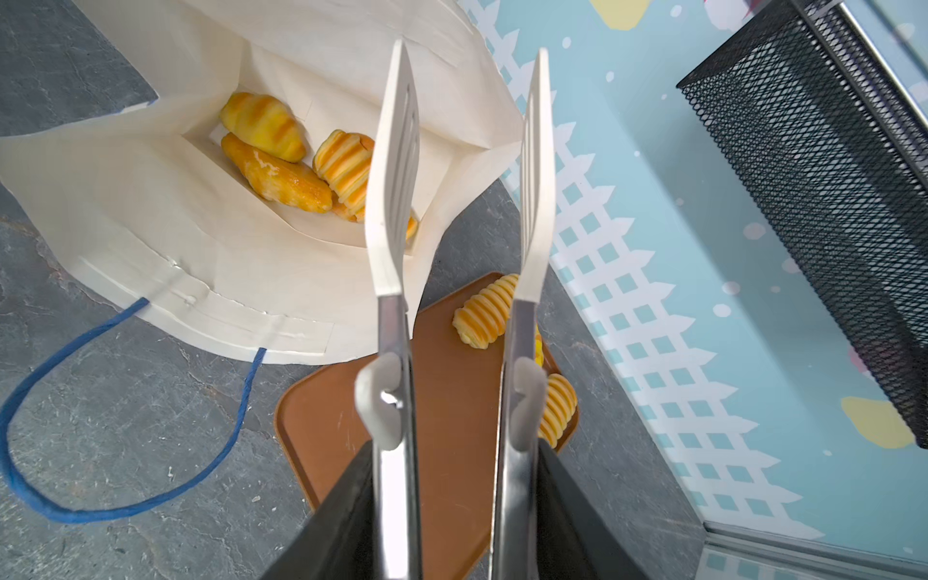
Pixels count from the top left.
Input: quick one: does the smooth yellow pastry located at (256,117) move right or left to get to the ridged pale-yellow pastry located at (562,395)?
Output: right
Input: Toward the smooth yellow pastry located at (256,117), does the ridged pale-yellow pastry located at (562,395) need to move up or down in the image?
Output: up
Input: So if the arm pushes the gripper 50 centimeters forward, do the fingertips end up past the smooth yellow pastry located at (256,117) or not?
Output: yes
